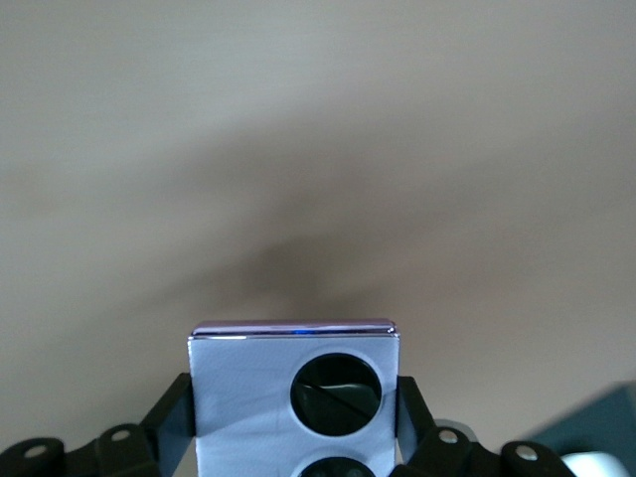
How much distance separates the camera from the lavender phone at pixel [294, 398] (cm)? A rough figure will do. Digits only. 13
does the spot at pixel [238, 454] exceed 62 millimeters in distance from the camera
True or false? True
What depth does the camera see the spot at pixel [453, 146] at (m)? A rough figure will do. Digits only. 0.26
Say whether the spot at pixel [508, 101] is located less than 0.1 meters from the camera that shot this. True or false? False
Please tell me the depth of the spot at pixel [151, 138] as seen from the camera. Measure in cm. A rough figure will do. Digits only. 23
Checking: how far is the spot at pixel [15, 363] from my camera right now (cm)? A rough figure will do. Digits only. 26
